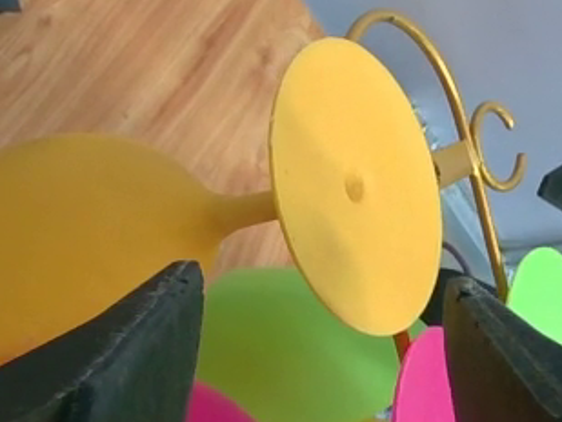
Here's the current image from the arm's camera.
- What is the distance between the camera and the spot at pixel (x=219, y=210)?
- Depth: 21.5 cm.
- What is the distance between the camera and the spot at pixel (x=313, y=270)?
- Depth: 15.6 cm.
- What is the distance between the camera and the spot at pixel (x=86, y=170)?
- Depth: 22.1 cm.
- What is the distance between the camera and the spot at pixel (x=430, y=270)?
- Depth: 19.3 cm.
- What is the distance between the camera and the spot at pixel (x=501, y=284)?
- Depth: 25.1 cm.
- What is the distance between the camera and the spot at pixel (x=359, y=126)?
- Depth: 18.0 cm.
